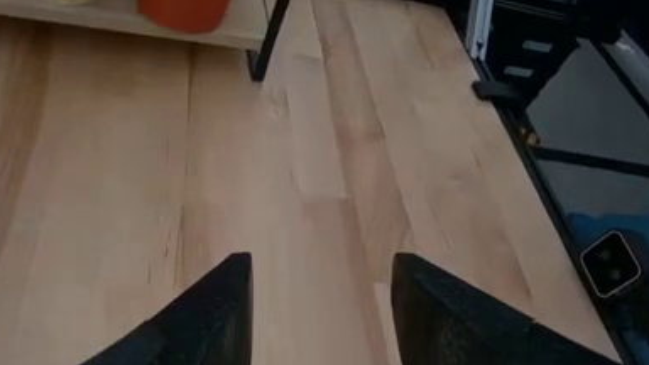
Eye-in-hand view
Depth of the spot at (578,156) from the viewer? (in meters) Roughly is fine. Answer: 2.16 m
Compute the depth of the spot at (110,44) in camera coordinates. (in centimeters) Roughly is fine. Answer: 49 cm
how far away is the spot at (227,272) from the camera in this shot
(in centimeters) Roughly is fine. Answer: 9 cm
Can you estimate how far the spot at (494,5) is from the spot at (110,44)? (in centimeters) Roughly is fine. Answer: 51 cm
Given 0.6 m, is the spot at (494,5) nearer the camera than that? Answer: no
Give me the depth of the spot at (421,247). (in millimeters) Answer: 443 mm
